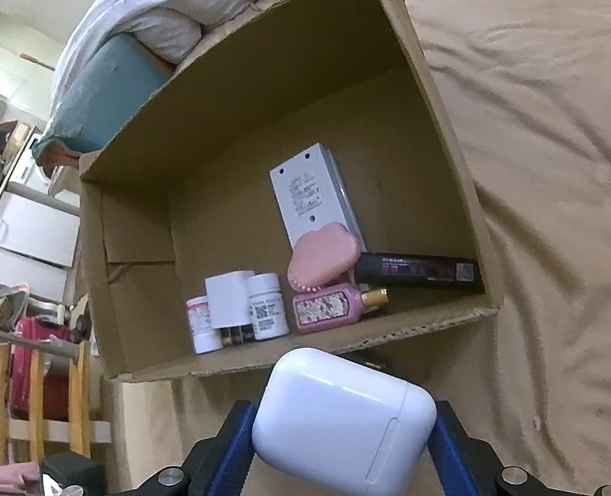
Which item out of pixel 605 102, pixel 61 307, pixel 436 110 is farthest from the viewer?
pixel 61 307

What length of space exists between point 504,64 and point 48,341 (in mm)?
1783

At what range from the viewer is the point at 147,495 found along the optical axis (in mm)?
59

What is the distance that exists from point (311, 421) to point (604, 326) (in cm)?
16.6

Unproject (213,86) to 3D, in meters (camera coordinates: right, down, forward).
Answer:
(-0.065, -0.115, 0.223)

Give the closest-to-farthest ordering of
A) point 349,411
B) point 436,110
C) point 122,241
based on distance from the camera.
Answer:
1. point 349,411
2. point 436,110
3. point 122,241

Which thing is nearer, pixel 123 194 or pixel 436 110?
pixel 436 110

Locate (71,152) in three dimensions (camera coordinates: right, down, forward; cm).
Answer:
(-42.3, -19.5, 52.3)

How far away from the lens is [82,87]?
55.8 centimetres

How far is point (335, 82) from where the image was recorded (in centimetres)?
24.7

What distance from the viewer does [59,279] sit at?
2196 millimetres

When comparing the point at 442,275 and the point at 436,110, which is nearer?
the point at 436,110

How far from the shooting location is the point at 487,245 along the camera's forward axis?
0.364ft

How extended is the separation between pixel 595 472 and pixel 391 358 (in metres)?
0.14

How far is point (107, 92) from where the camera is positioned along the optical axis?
0.62 meters

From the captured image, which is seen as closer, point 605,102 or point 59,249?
point 605,102

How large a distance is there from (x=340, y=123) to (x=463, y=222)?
11.7cm

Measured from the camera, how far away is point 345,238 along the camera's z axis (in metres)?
0.21

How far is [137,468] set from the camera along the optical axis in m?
0.32

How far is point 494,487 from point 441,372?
5.24 inches

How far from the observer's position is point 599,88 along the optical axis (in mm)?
181

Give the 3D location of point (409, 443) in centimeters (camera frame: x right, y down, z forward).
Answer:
(2.9, 5.4, 8.4)

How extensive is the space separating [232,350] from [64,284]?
8.746ft
